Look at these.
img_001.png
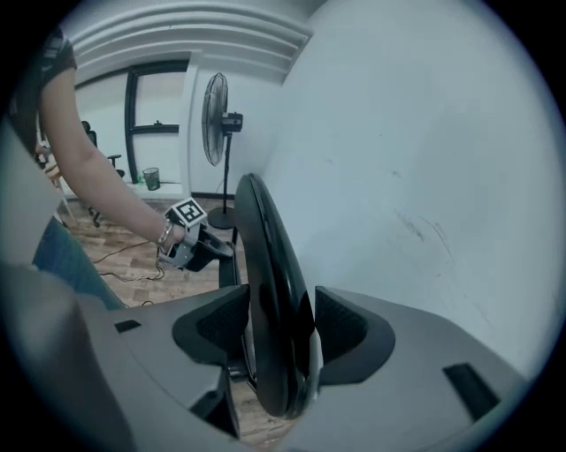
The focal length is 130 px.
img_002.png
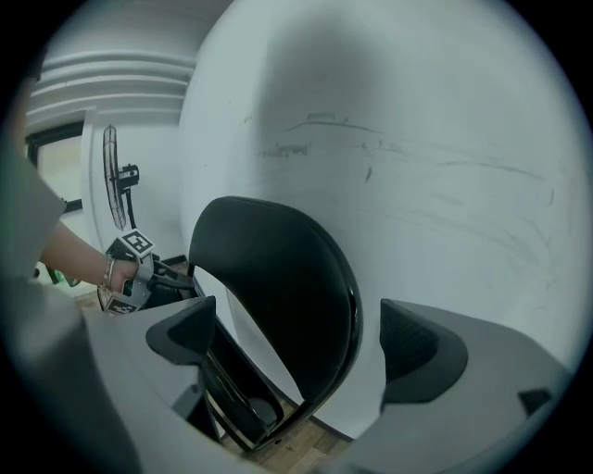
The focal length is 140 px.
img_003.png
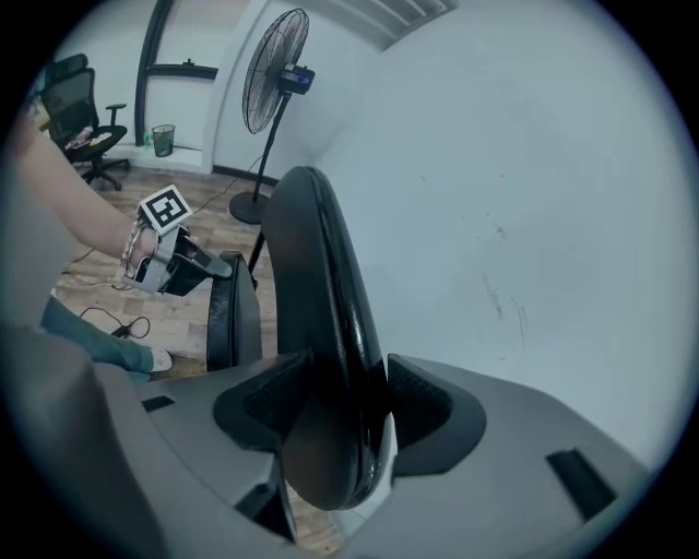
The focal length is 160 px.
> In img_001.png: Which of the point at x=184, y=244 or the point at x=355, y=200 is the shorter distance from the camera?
the point at x=184, y=244
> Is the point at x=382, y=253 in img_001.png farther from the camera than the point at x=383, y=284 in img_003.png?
no
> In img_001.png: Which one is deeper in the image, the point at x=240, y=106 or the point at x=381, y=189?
the point at x=240, y=106
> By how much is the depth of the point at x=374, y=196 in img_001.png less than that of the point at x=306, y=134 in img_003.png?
830 mm
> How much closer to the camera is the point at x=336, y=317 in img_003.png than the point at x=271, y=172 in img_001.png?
1168 mm
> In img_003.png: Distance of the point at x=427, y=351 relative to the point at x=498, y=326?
about 175 mm
